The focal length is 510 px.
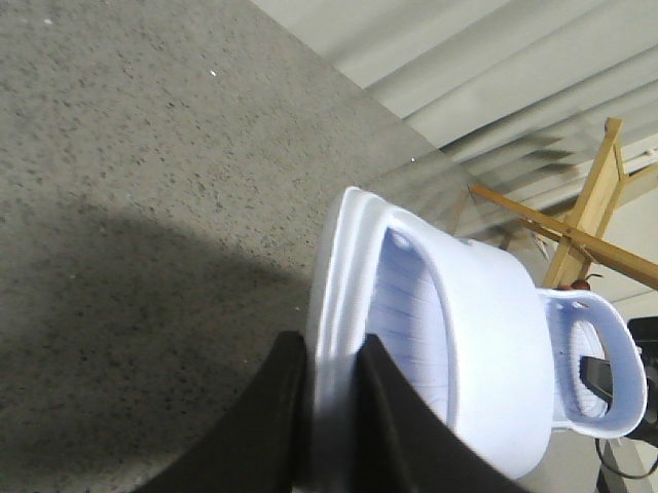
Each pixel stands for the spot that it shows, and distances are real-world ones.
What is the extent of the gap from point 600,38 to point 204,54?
59.2 cm

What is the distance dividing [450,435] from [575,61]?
31.38 inches

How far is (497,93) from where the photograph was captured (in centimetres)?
77.1

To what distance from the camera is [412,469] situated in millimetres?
66

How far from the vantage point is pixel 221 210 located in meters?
0.308

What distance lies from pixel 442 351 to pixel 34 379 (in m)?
0.143

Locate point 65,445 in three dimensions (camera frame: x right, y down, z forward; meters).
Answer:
(-0.093, 0.077, 0.181)

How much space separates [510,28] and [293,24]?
0.935ft

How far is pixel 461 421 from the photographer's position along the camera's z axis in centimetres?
15.2

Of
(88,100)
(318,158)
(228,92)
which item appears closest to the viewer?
(88,100)

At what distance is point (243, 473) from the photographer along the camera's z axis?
2.50 inches

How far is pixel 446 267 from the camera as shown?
160 millimetres

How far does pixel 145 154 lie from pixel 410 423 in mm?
232

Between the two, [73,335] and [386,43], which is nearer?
[73,335]

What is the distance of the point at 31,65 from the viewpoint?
23.0 centimetres

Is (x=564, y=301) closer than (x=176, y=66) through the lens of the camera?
No

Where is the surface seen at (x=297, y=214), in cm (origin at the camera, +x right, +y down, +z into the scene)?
(-2.4, -0.9, 38.5)

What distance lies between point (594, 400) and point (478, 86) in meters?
0.477

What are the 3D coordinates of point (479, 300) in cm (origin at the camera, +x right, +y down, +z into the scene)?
(4.9, 2.4, 16.7)

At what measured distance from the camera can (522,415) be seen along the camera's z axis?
0.178 meters

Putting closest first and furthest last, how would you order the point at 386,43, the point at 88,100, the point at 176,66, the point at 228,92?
the point at 88,100, the point at 176,66, the point at 228,92, the point at 386,43

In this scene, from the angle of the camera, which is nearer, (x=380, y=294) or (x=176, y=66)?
(x=380, y=294)

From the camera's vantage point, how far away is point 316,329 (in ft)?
0.335
